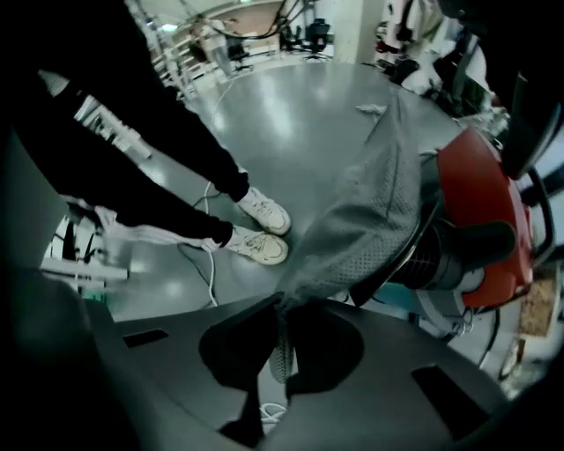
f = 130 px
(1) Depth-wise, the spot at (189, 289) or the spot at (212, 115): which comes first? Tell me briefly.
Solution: That's the spot at (189, 289).
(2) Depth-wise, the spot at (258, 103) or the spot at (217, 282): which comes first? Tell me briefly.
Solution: That's the spot at (217, 282).
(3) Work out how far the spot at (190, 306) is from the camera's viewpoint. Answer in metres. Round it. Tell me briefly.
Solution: Estimated at 0.47 m.
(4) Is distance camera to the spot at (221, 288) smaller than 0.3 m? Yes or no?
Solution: No.
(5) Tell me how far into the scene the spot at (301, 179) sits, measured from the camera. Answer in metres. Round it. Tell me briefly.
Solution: 0.55 m from the camera.
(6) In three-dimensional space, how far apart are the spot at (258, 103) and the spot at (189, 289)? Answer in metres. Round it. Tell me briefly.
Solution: My estimate is 1.26 m.
